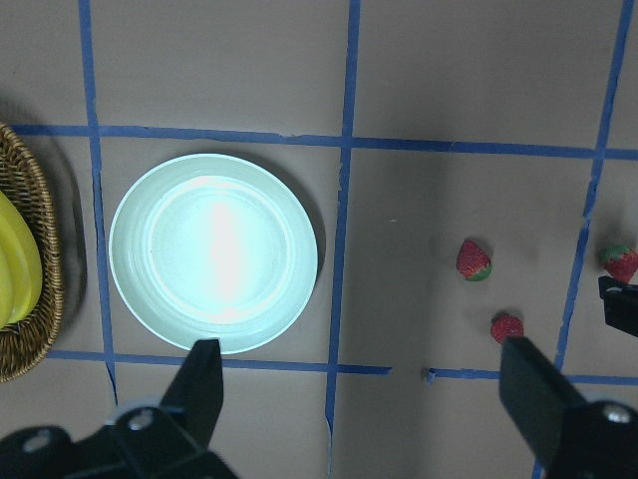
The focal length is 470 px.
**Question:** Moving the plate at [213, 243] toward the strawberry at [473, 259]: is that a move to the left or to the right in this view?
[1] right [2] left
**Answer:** [1]

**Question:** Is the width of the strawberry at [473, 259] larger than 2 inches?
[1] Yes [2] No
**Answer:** [2]

